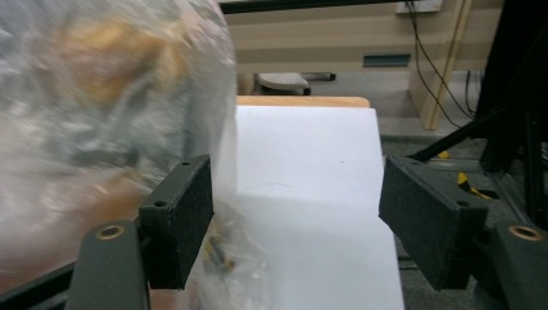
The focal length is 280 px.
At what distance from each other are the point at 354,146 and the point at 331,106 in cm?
15.4

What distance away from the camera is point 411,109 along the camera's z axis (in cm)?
168.4

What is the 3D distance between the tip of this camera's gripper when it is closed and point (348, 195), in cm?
19.7

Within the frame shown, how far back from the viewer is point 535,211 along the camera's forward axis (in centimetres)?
92.3

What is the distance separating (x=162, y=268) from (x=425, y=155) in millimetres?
1365

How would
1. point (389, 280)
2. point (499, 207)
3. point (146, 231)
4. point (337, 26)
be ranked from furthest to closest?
point (337, 26) > point (499, 207) > point (389, 280) > point (146, 231)

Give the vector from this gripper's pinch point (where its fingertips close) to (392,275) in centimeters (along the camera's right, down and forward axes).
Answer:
(8.3, 8.7, 10.4)

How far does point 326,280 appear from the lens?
0.218 meters

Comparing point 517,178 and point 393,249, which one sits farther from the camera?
point 517,178

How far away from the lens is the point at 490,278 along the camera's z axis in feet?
0.205

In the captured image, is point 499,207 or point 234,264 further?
point 499,207

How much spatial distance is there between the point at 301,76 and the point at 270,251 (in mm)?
2063

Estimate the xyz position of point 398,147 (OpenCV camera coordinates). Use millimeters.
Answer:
(621, -34, 1389)

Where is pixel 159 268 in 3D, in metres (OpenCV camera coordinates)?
(-0.029, 0.029, 0.072)

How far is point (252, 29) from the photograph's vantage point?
142.2cm

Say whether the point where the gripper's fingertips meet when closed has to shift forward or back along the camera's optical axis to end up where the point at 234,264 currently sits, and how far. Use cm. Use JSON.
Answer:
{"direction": "forward", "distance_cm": 11.7}

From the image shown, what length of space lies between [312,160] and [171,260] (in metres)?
0.287

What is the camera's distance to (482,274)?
2.57 inches

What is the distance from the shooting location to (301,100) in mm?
537

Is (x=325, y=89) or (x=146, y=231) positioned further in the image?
(x=325, y=89)

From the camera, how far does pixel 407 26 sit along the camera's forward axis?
48.78 inches

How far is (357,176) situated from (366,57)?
1.225 meters

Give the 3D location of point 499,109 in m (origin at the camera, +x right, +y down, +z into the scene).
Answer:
(0.855, -0.173, 1.055)

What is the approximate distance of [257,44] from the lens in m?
1.465

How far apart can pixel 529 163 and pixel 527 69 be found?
32.2 cm

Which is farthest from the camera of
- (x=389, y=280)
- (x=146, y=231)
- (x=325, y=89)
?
(x=325, y=89)

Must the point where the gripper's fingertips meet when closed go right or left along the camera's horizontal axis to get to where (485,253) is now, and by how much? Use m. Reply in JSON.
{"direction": "right", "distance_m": 0.040}
